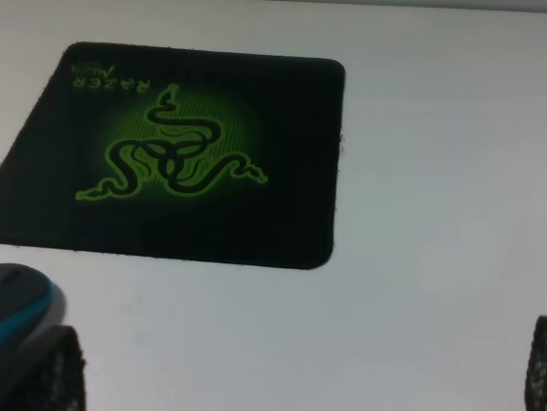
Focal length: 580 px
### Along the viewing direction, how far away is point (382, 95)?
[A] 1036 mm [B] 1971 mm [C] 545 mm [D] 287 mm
C

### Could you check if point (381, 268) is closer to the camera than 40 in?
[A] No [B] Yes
B

